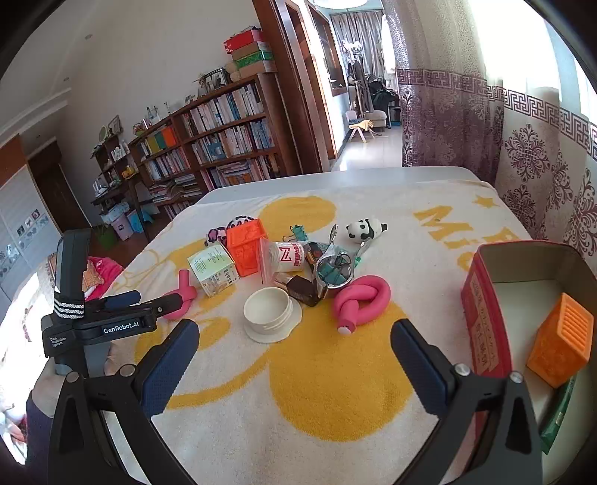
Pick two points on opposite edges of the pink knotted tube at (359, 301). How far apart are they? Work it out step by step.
Actual span ~ 4.0 cm
Edges: (349, 284), (371, 320)
Span in pixels = sqrt((371 - 349)**2 + (320 - 284)**2) = 42 px
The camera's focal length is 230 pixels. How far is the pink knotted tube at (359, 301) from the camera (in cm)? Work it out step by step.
Depth = focal length * actual span / span in pixels = 230 * 4.0 / 42 = 21.9 cm
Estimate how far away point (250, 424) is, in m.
0.151
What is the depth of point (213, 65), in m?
1.150
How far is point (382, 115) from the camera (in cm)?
313.1
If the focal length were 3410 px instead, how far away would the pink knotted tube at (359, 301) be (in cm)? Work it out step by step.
Depth = focal length * actual span / span in pixels = 3410 * 4.0 / 42 = 324.8 cm
